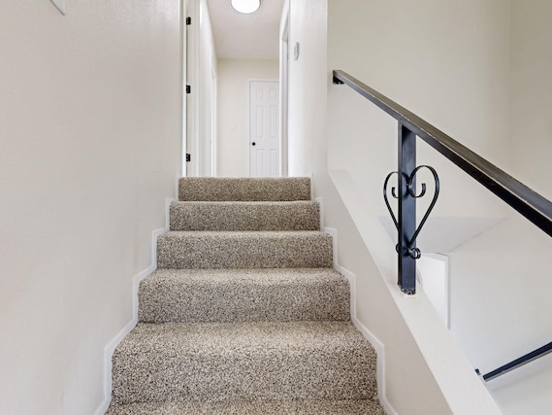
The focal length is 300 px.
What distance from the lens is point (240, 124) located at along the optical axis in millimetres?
5683

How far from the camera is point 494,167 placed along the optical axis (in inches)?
28.4

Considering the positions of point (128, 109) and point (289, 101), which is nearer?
point (128, 109)

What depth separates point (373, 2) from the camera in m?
1.66

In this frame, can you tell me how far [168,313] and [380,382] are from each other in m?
0.89

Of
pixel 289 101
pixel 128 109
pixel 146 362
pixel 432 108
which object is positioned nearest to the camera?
pixel 146 362

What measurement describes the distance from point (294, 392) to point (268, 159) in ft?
16.1

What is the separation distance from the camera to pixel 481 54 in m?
1.78

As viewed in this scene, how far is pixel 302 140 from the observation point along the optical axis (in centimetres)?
235

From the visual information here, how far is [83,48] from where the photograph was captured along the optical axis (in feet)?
2.88

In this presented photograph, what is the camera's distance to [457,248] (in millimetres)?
2239

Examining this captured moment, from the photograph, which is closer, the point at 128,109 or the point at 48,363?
the point at 48,363

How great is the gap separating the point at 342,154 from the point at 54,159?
1.33 m

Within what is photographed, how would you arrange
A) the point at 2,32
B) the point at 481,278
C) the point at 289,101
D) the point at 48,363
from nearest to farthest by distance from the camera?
the point at 2,32, the point at 48,363, the point at 481,278, the point at 289,101

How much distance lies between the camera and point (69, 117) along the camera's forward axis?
2.63 feet

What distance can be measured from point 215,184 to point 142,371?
1.33 m

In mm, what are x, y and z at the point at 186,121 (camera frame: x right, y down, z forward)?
(-868, -826, 2884)

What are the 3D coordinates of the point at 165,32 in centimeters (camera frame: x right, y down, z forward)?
(-69, -108, 184)

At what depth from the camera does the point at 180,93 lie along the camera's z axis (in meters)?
2.28

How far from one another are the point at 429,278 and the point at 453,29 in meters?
2.26

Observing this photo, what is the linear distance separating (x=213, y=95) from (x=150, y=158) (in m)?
4.31

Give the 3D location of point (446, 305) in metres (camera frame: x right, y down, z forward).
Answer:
(1.30, 0.75, 2.36)

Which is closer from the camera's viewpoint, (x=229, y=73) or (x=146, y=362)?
(x=146, y=362)
